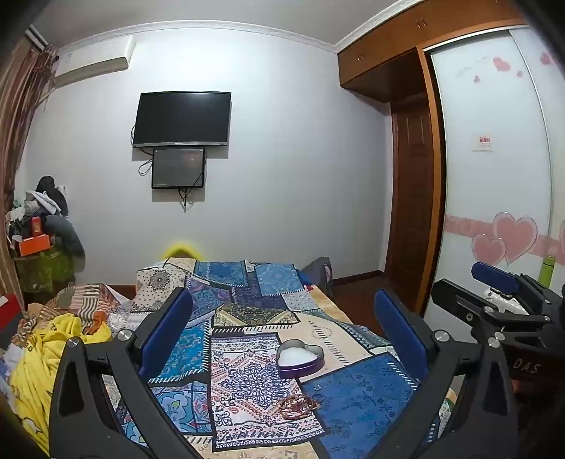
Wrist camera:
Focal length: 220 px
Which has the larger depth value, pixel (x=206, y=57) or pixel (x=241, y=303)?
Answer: pixel (x=206, y=57)
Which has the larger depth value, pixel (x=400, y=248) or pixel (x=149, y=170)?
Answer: pixel (x=400, y=248)
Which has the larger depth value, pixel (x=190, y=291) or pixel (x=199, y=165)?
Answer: pixel (x=199, y=165)
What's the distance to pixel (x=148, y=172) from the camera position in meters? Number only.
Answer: 1.35
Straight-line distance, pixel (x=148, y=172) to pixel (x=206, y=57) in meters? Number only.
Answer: 1.08
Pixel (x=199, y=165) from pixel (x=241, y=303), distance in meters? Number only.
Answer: 1.05
